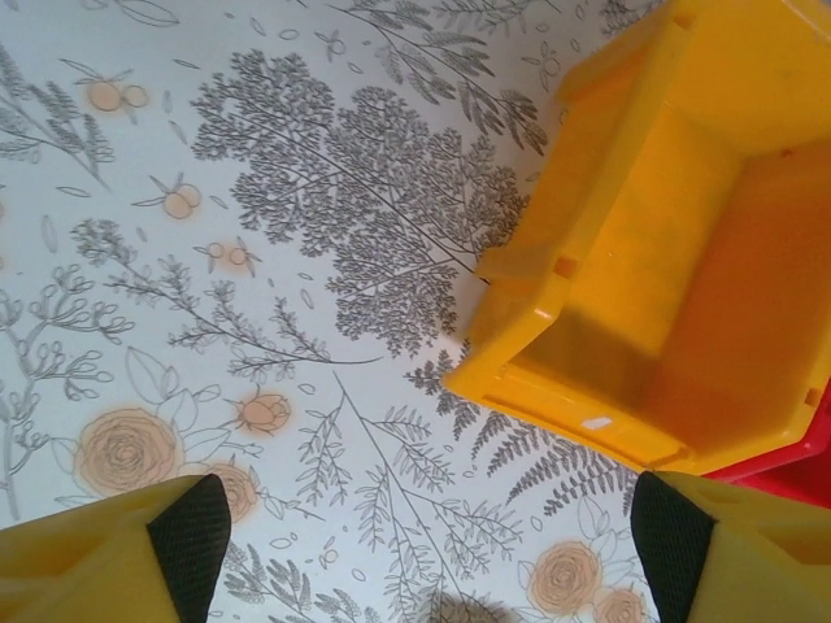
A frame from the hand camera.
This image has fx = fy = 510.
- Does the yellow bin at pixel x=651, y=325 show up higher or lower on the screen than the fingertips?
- Higher.
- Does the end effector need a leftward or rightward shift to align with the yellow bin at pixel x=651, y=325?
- Right.
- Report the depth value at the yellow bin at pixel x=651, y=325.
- About 0.256m.
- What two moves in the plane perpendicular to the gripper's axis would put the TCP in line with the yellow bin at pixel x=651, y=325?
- Right by 0.115m, down by 0.046m.
